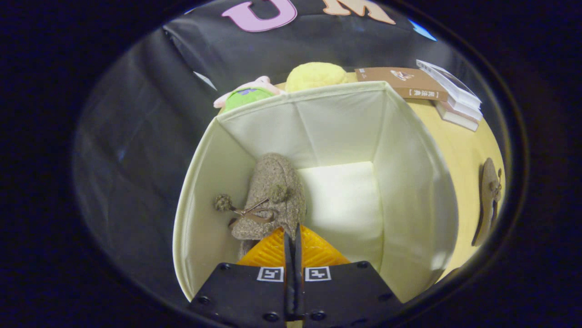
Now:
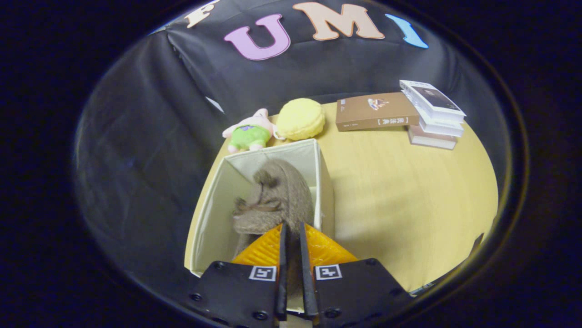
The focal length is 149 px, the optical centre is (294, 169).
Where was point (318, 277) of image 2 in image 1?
on the gripper
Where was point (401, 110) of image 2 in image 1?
[429, 85]
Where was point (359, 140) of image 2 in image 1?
hidden
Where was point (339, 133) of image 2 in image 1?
hidden
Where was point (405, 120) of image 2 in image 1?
[436, 95]
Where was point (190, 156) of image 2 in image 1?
[175, 137]
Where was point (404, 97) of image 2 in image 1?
[426, 74]
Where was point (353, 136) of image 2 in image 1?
hidden
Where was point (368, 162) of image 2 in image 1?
hidden
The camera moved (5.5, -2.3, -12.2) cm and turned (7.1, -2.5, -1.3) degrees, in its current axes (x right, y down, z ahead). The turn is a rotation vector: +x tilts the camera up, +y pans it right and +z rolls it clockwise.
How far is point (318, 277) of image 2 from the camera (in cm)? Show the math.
In image 1: it moves with the camera, so can't triangulate
Depth by eye ≈ 5.8 cm
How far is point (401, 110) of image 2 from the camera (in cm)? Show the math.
In image 1: (429, 85)
Lens distortion: too large to triangulate
Depth by eye ≈ 33.9 cm
